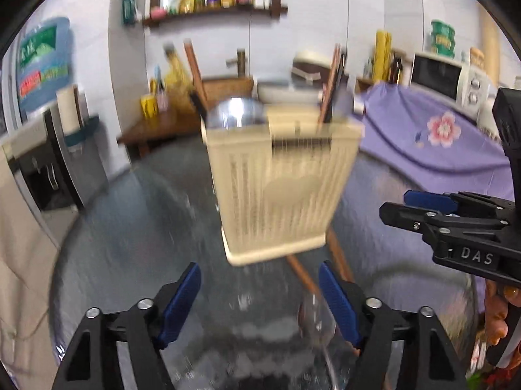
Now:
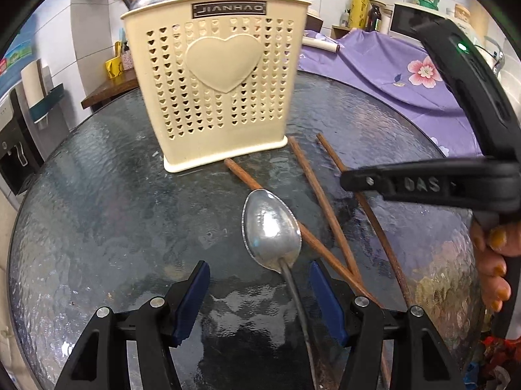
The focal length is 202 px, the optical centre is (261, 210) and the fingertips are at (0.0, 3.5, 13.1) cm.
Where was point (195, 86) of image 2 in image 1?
[265, 204]
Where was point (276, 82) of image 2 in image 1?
[327, 200]
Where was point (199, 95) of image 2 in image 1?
[266, 208]
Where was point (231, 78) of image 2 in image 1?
[294, 199]
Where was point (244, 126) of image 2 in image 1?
[296, 228]
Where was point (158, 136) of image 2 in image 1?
[225, 231]
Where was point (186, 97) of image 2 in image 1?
[255, 209]
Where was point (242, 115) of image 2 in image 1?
[296, 221]
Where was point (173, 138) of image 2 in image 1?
[240, 236]
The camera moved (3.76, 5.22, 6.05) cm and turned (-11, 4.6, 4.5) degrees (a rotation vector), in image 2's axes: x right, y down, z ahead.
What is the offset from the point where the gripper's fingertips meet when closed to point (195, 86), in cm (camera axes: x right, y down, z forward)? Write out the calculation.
In image 1: (265, 204)
Lens distortion: too large to triangulate
Depth by eye ≈ 12.7 cm
Right of the camera ≈ -5.0 cm
Down from the camera ≈ -9.5 cm
Offset = (right, down, depth) - fingertips = (-5.0, -9.5, 12.7) - (0.0, 3.5, 13.1) = (-5.0, -13.0, -0.4) cm
If I closed now, would that point be between the fingertips? no
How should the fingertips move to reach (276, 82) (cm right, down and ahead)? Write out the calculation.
In image 1: (327, 200)
Lens distortion: too large to triangulate
Depth by eye ≈ 14.7 cm
Right of the camera ≈ 1.3 cm
Down from the camera ≈ -11.0 cm
Offset = (right, down, depth) - fingertips = (1.3, -11.0, 14.7) - (0.0, 3.5, 13.1) = (1.3, -14.5, 1.6) cm
If I closed now, would that point be between the fingertips? no
